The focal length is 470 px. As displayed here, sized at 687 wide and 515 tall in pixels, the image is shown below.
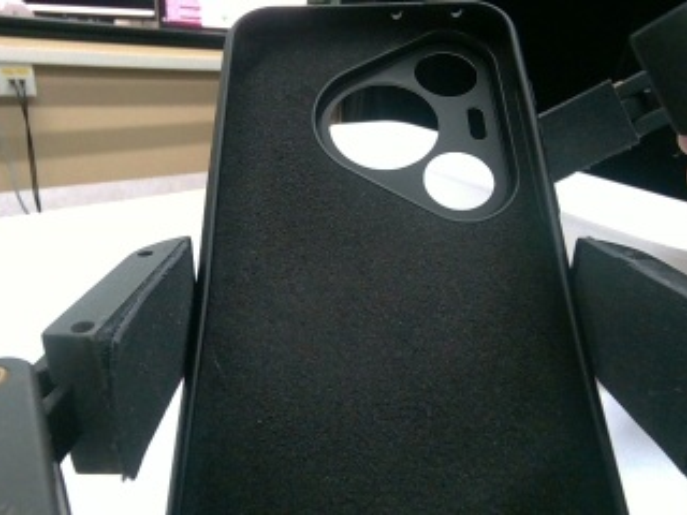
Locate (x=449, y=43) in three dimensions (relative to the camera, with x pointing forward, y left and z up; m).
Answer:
(0.117, -0.027, 0.054)

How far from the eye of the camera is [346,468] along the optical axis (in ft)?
0.238

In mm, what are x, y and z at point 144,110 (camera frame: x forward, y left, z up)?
(1443, 623, 462)

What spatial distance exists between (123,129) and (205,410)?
1566mm

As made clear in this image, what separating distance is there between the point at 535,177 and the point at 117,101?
154.2 cm

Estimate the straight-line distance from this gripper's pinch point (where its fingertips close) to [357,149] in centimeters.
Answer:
28.8

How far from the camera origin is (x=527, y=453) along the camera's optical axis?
7.5 centimetres

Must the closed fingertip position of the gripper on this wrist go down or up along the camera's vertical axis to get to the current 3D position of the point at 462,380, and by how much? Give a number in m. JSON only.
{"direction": "down", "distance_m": 0.019}

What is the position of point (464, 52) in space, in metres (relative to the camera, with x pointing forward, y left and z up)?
(0.117, -0.030, 0.052)

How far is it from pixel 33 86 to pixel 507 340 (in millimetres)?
1516

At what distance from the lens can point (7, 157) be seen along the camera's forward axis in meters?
1.283

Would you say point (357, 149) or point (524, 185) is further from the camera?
point (357, 149)

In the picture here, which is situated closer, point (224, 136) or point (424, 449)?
point (424, 449)

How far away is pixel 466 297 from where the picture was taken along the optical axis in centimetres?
8.6

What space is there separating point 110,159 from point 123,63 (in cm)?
29.7

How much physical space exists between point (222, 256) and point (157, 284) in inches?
0.77

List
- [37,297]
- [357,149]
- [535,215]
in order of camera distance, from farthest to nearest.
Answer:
1. [357,149]
2. [37,297]
3. [535,215]

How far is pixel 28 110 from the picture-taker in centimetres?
125.6

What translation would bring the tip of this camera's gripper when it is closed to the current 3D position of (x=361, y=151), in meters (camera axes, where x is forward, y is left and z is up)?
(0.273, -0.008, 0.090)

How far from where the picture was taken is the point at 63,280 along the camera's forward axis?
0.311m

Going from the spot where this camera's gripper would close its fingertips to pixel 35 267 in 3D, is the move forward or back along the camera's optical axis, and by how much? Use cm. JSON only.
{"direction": "forward", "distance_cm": 21.0}

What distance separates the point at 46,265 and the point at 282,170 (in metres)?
0.301

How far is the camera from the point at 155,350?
7.2 cm

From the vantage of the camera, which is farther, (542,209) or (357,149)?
(357,149)

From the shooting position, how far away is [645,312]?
0.233ft

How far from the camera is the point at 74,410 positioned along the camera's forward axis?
6.0 cm

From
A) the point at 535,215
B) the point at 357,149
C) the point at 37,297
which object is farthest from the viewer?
the point at 357,149
